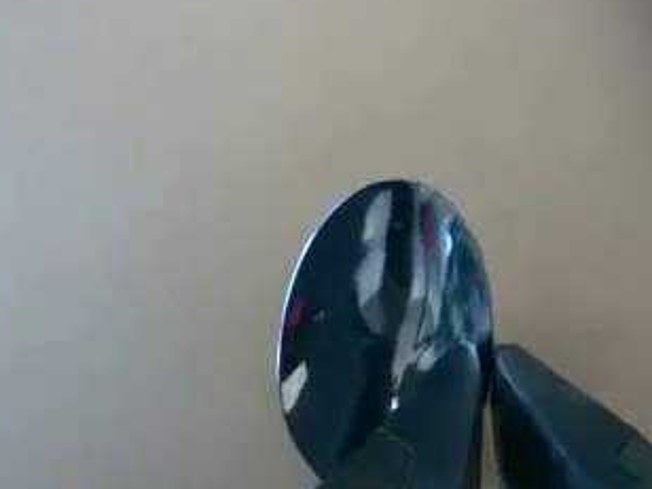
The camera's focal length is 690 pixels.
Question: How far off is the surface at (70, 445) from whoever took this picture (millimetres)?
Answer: 128 millimetres.

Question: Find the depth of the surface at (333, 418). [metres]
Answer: The depth is 0.107 metres.

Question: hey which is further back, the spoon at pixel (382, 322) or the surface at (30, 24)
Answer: The surface at (30, 24) lies farther out.

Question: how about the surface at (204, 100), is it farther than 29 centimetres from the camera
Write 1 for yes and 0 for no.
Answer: 0

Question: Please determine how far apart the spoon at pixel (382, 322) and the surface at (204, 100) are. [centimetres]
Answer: About 5.8 centimetres apart.

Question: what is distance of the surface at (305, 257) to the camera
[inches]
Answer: About 4.5 inches from the camera.

